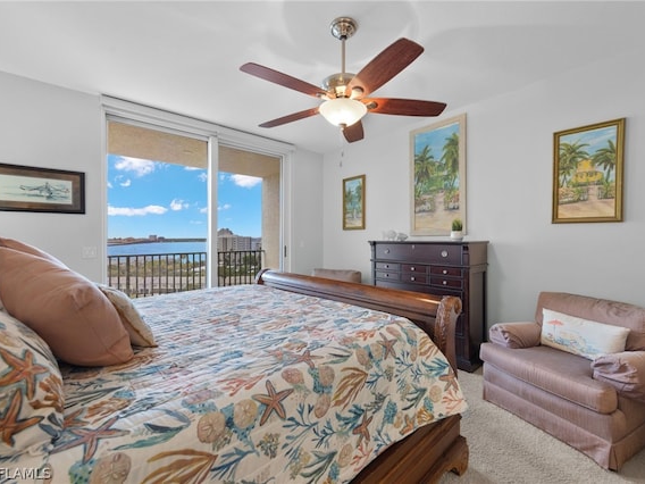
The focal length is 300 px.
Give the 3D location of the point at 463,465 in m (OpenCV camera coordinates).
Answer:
(0.75, 1.18, 1.55)

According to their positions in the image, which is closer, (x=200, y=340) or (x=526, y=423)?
(x=200, y=340)

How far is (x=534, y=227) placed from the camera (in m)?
2.71

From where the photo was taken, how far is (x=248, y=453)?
2.75 feet

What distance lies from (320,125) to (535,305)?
3.03 m

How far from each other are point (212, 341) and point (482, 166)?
301 cm

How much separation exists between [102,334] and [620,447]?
2527mm

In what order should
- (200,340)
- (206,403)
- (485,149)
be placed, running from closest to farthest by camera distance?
(206,403), (200,340), (485,149)

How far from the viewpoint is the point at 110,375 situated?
3.31 feet

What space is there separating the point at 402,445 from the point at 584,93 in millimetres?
3019

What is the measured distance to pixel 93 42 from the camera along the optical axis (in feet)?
7.20

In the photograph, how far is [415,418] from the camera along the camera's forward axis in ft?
4.31

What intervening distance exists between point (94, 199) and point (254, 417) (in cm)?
312

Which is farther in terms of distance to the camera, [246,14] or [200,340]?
[246,14]

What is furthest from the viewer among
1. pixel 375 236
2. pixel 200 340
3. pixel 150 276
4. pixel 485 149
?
pixel 150 276

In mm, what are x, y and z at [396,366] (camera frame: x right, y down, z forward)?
(330, 546, 1299)

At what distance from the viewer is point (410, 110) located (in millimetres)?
2095

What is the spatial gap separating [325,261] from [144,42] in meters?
3.57

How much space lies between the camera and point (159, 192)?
4257 millimetres

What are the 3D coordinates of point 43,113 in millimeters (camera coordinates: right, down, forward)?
(-2491, -1155, 2790)

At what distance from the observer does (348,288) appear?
2016mm

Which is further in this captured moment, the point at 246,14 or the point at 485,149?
the point at 485,149

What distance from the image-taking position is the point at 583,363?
186 cm
